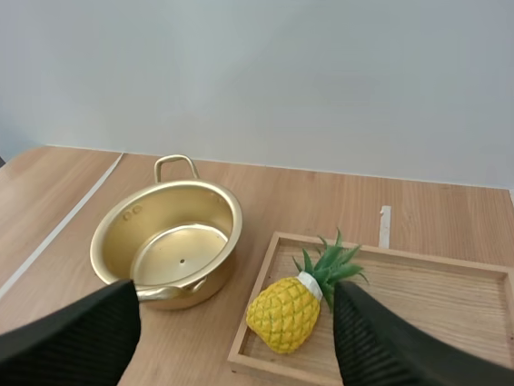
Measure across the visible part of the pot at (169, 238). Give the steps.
True size ≈ 15.8 cm
Edge pixels: (123, 201), (224, 283)
Apparent size = sqrt((224 - 123)^2 + (283 - 201)^2) = 130 px
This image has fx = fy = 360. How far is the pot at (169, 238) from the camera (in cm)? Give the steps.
Distance = focal length * true size / apparent size = 360 * 15.8 / 130 = 43.8 cm
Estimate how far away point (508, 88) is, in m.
0.39
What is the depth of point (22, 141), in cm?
68.5
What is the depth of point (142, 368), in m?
0.35
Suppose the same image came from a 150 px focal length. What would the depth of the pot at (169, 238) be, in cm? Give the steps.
Distance = focal length * true size / apparent size = 150 * 15.8 / 130 = 18.2 cm
